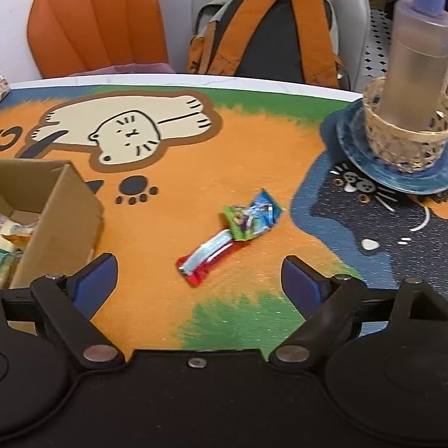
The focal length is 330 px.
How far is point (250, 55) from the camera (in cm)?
66.0
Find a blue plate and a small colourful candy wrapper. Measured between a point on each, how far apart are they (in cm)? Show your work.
Blue plate: pixel (440, 177), depth ≈ 28.3 cm
Small colourful candy wrapper: pixel (252, 220), depth ≈ 30.7 cm
Difference across the image ≈ 21.4 cm
Depth difference = 30.7 - 28.3 = 2.4 cm
Distance = sqrt(difference across the image^2 + depth difference^2) = sqrt(21.4^2 + 2.4^2) = 21.5 cm
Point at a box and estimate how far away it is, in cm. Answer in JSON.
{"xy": [23, 189], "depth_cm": 34.8}
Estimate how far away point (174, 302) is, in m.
0.292
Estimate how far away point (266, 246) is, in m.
0.312
